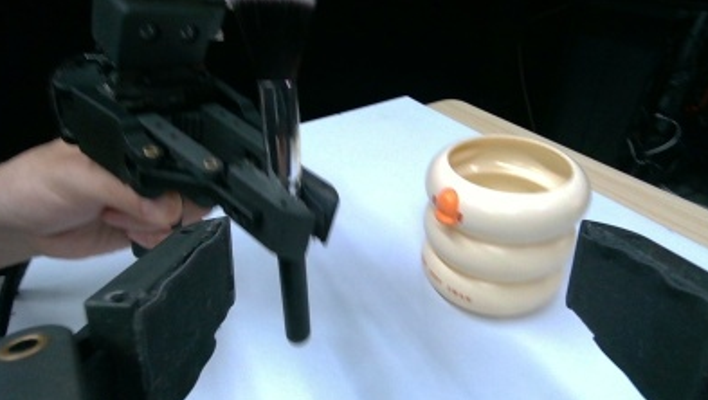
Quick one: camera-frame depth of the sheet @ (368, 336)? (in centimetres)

26.4 cm

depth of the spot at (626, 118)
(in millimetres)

1251 mm

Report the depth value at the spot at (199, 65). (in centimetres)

20.4 cm

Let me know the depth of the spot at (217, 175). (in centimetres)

15.2 cm

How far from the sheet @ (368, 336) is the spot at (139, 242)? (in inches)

6.0 in

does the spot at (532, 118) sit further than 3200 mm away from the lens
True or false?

false

